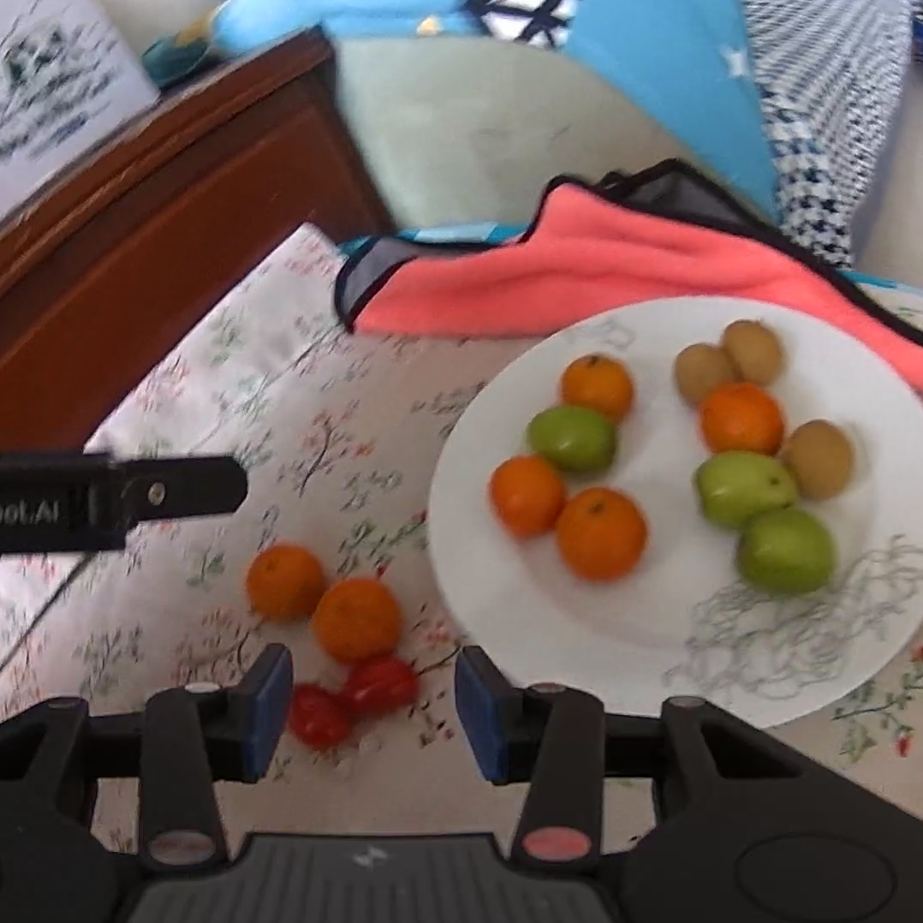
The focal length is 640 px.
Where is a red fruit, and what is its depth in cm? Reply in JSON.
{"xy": [317, 717], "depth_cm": 21.1}
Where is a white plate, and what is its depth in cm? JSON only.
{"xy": [678, 628], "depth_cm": 18.5}
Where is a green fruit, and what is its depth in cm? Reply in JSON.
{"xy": [735, 485], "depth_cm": 18.2}
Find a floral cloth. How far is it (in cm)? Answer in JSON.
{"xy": [336, 423], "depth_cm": 33.8}
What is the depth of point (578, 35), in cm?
26.2
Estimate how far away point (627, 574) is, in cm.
20.6
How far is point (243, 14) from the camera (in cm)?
40.9
